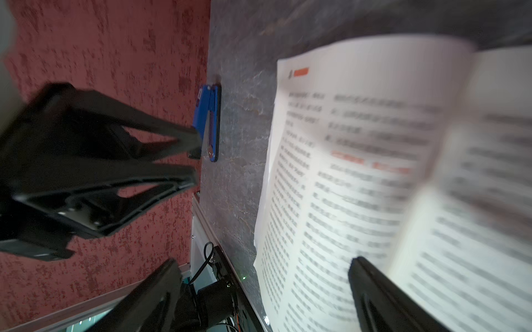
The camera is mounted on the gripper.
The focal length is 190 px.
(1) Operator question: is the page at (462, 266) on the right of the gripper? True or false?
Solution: true
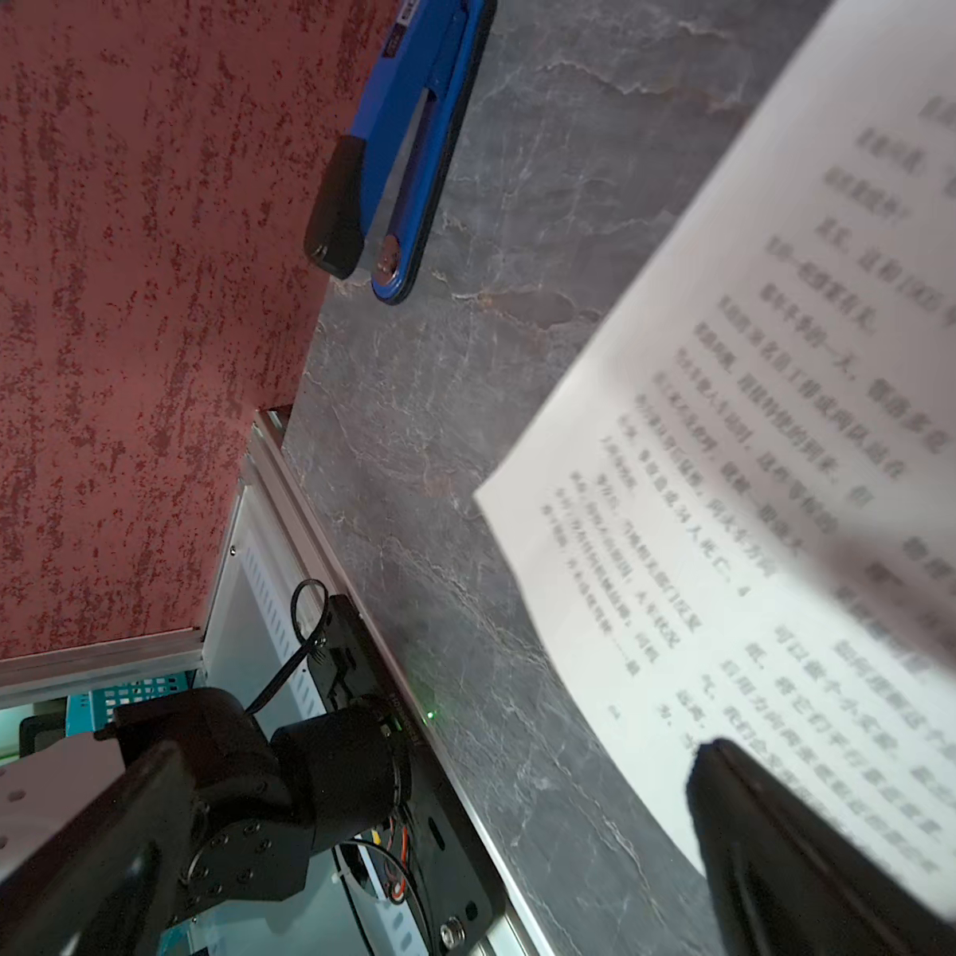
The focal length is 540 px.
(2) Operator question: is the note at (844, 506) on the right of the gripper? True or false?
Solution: true
